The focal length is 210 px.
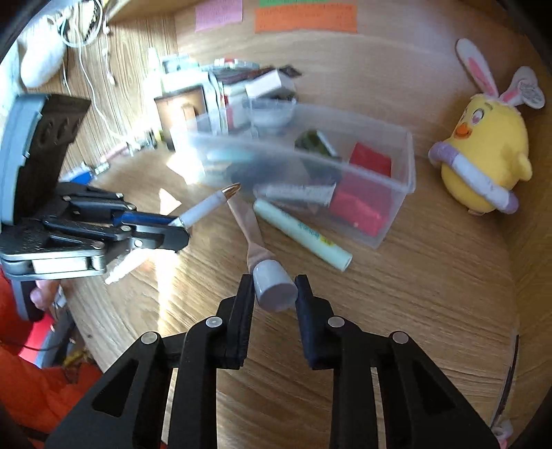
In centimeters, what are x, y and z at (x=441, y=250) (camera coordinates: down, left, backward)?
(2.1, -18.1, -17.4)

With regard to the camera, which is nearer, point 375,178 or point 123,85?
point 375,178

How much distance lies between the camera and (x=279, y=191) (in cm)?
20.2

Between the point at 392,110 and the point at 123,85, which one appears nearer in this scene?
the point at 392,110

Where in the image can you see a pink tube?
(253, 237)

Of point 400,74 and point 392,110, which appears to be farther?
point 392,110

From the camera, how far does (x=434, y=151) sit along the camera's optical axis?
0.219 metres

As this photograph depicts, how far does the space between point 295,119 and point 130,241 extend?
0.910 feet

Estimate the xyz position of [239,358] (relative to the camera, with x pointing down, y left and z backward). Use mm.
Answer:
(45, 11, -65)

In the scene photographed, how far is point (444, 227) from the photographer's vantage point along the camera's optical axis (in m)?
0.195

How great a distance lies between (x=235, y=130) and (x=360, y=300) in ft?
0.970

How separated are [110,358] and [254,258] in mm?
150

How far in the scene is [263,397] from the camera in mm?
104

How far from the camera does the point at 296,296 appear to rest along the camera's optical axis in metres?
0.101

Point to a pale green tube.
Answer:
[304,237]

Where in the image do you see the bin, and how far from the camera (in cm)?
(410, 161), 15.3 cm

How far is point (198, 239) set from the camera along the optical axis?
7.89 inches

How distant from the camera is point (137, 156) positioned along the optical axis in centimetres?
36.3

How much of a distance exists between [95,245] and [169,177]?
22.6cm

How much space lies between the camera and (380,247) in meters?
0.183
